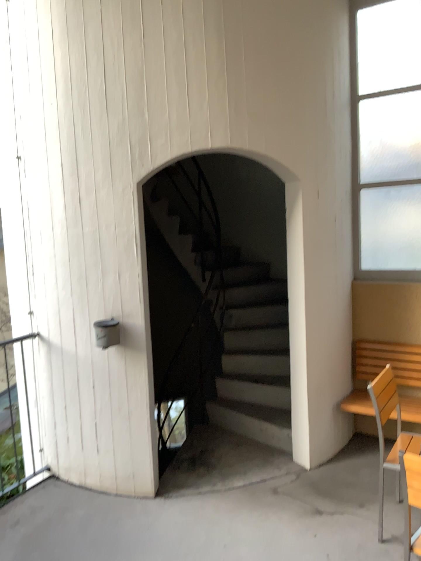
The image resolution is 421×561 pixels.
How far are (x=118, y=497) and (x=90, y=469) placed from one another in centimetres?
28

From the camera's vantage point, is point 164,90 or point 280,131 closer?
point 164,90

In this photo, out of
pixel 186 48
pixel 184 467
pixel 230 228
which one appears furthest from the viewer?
pixel 230 228

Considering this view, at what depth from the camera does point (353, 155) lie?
3785mm

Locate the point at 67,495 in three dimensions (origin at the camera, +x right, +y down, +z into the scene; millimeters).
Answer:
(-919, 1434, 3043)

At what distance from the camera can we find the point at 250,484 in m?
3.08

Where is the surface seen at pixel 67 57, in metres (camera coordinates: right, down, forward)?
(-0.87, -1.33, 2.88)

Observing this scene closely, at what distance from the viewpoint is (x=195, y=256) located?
181 inches

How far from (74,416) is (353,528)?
1844mm

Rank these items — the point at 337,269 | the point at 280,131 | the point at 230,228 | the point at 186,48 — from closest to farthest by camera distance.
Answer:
the point at 186,48 → the point at 280,131 → the point at 337,269 → the point at 230,228

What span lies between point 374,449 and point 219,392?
1.36m

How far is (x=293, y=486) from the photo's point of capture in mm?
3037

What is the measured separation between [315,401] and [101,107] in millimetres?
2391

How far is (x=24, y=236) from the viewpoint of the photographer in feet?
10.9

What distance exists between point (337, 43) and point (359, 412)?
2.65m

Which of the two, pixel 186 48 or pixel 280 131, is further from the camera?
pixel 280 131

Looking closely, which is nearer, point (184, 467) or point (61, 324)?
point (61, 324)

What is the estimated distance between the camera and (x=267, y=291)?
15.5ft

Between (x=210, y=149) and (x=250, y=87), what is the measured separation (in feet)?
1.50

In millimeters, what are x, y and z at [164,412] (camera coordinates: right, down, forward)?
(-316, 963, 3281)

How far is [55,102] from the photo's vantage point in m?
2.94

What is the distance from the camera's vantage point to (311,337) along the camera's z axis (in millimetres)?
3199

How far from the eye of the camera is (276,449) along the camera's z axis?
3.56 metres
